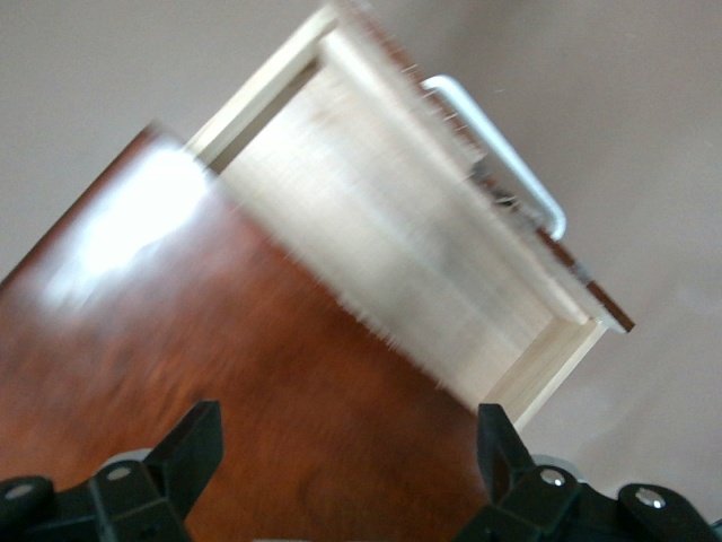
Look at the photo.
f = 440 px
<question>The spot at (500,84) from the spot at (271,97), distance in centimetres? Digits only.</question>
<answer>29.5</answer>
<question>What depth does the camera see the spot at (500,84) at in centimetres? Digits only.</question>
<answer>48.3</answer>
<question>How far into the scene is the spot at (271,97), counting from the camera in centimetres? Digits only.</question>
<answer>30.2</answer>
<question>What distance is the spot at (440,226) from the camera at in centimetres? Digits only.</question>
<answer>38.1</answer>
